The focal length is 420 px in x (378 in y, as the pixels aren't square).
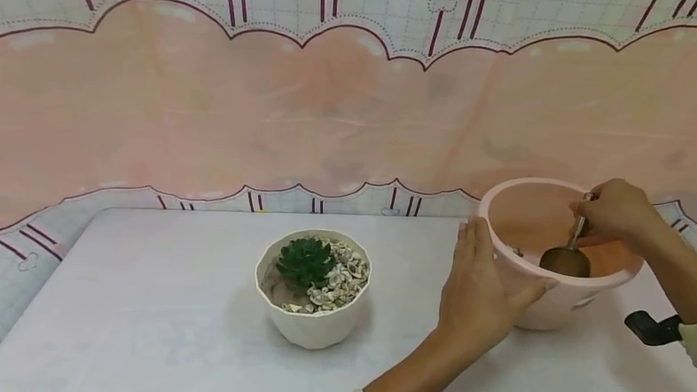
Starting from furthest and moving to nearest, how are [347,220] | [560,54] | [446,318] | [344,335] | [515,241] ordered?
[347,220], [515,241], [344,335], [560,54], [446,318]

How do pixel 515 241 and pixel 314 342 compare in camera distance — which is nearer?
pixel 314 342

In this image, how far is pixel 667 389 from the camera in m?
0.497

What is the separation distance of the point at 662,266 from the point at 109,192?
757 mm

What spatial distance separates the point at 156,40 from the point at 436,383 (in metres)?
0.507

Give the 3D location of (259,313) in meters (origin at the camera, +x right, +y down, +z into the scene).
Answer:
(-0.122, 0.179, 0.599)

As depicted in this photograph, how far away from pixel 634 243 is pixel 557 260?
0.439 feet

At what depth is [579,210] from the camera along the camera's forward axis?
0.522 metres

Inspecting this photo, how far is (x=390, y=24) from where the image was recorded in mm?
477

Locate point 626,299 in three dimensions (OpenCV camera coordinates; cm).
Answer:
(40.6, 16.6, 61.0)

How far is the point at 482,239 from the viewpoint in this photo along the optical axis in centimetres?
48.2

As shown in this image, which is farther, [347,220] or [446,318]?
[347,220]

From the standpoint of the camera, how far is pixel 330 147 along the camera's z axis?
62.6cm

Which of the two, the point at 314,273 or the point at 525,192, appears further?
the point at 525,192

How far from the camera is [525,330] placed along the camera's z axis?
56.8 cm

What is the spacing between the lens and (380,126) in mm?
591

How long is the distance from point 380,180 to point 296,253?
235mm

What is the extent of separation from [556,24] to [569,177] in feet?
0.922

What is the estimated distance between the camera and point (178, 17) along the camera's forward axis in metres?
0.480

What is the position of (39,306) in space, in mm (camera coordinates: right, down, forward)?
(-418, 165, 603)

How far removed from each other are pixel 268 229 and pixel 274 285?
224 millimetres

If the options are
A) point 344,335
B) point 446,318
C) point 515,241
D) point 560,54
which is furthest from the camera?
point 515,241

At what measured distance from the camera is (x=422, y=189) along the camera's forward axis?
0.692 m
